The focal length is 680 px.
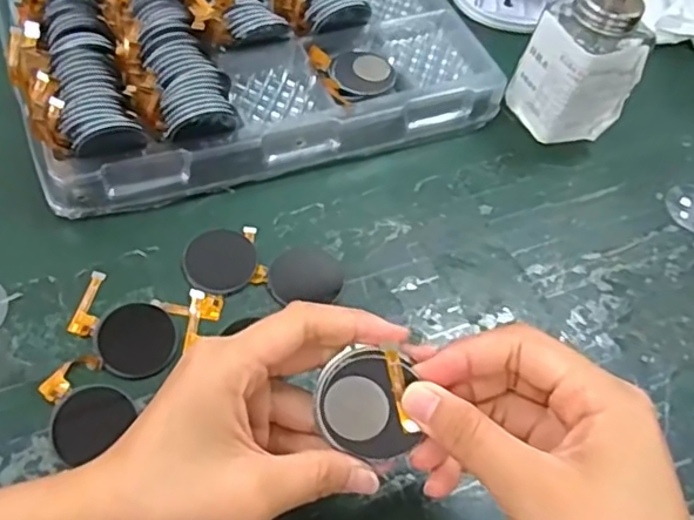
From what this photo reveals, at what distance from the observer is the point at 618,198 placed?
18.01 inches

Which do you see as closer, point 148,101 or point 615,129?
point 148,101

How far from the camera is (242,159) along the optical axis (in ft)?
1.31

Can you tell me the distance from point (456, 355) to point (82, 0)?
0.32m

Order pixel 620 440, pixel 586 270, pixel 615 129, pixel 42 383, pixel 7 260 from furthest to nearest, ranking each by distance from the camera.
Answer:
pixel 615 129 → pixel 586 270 → pixel 7 260 → pixel 42 383 → pixel 620 440

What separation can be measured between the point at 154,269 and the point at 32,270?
0.07 metres

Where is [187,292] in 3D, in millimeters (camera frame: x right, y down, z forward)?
(-88, 17, 366)

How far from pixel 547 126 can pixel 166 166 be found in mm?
249

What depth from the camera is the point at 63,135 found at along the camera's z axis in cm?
35.5

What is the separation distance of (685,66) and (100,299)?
466mm

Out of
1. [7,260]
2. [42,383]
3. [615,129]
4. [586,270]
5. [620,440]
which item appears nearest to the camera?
[620,440]

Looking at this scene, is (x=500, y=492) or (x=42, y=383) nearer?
(x=500, y=492)

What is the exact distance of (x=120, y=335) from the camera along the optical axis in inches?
13.52

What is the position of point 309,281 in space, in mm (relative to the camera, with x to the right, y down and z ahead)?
(-23, 11, 383)

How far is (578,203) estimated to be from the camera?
17.67 inches

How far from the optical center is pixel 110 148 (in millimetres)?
375

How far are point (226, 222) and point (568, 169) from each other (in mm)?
229

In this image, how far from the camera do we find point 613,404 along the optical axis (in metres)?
0.24

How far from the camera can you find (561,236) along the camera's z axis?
0.43 meters

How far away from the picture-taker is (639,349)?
0.40 m

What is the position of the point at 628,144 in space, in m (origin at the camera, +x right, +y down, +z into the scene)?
(0.188, -0.080, 0.485)

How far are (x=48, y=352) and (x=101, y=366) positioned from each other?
0.094ft

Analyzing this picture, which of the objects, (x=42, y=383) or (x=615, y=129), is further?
(x=615, y=129)
